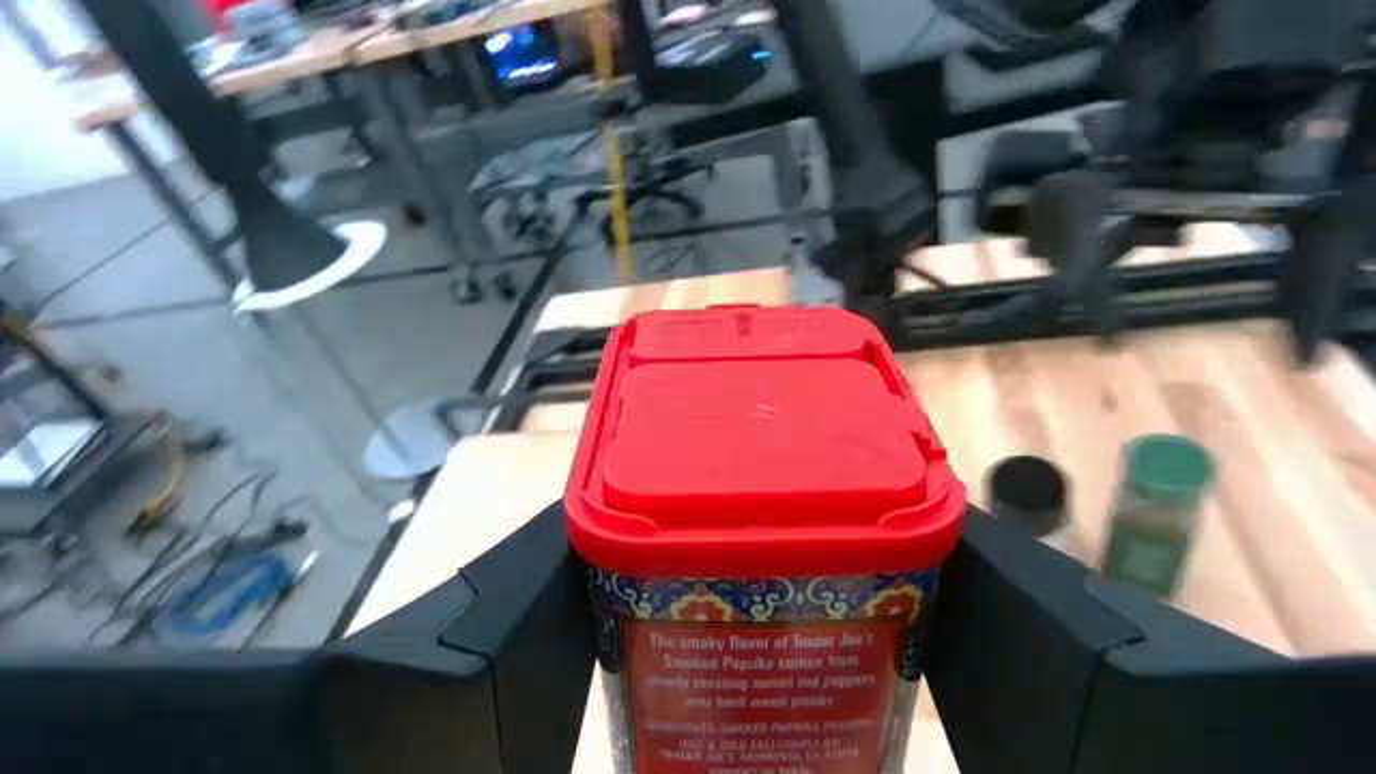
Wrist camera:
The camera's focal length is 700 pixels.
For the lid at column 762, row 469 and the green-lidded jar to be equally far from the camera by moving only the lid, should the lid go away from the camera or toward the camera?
Away from the camera.

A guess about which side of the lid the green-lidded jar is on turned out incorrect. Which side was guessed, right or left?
Left.

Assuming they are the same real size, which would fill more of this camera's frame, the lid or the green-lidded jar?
The lid.

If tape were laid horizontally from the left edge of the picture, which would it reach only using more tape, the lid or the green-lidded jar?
The green-lidded jar.

